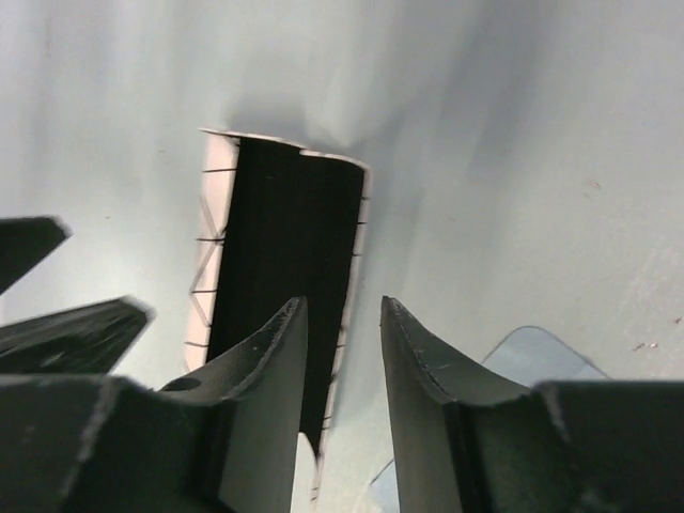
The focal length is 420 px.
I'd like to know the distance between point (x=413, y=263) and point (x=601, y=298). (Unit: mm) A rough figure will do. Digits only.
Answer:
76
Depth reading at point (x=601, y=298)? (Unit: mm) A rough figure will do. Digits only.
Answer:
161
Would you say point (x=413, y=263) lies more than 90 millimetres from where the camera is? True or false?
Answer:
true
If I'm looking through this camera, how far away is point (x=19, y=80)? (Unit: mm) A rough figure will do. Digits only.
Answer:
296
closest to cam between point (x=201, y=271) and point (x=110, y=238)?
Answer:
point (x=201, y=271)
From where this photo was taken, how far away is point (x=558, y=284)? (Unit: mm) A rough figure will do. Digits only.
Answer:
166
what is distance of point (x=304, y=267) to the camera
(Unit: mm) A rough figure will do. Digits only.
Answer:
218
